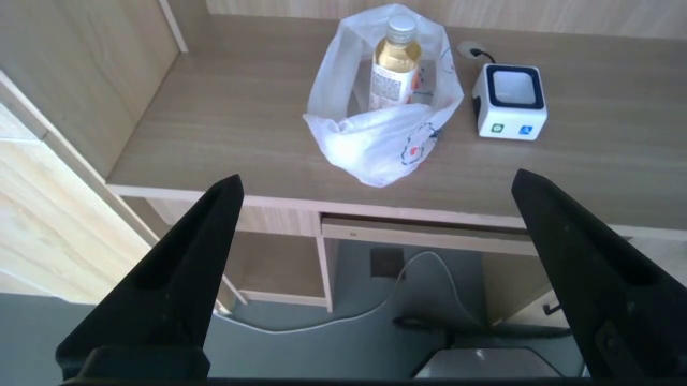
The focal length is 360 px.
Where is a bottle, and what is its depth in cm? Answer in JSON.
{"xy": [394, 82], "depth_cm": 51.0}
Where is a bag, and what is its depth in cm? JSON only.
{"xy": [378, 143], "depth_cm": 47.2}
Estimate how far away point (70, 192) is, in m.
0.54
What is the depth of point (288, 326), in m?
1.12
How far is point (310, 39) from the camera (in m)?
0.75
